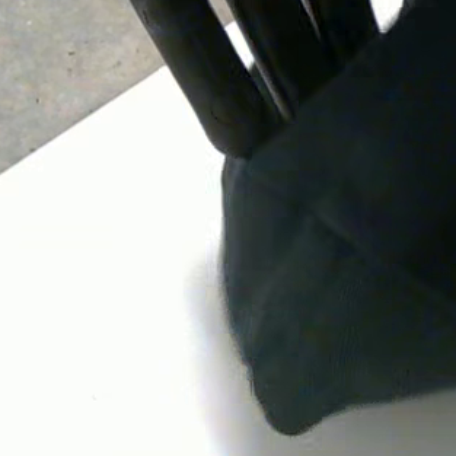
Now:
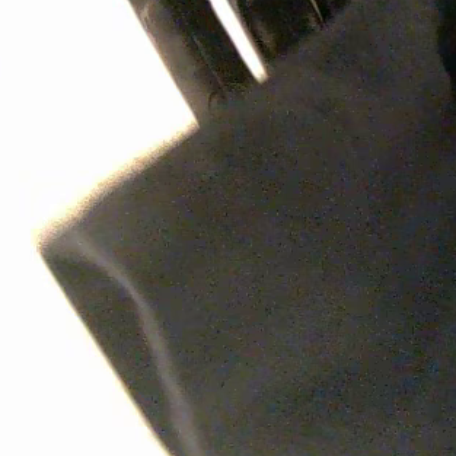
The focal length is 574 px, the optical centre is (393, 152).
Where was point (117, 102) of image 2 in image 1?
out of view
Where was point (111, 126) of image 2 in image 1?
out of view
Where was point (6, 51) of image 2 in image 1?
out of view
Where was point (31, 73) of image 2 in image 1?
out of view
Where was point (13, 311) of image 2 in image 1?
out of view
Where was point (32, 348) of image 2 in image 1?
out of view
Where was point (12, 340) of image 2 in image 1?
out of view
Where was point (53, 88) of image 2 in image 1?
out of view
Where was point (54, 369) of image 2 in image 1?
out of view
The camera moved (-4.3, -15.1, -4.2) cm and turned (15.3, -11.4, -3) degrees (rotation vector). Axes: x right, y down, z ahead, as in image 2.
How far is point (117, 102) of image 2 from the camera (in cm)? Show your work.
Same point in image 1: out of view, so can't triangulate
Estimated depth ≈ 52.0 cm
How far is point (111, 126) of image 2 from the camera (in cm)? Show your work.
Same point in image 1: out of view, so can't triangulate
Estimated depth ≈ 51.8 cm
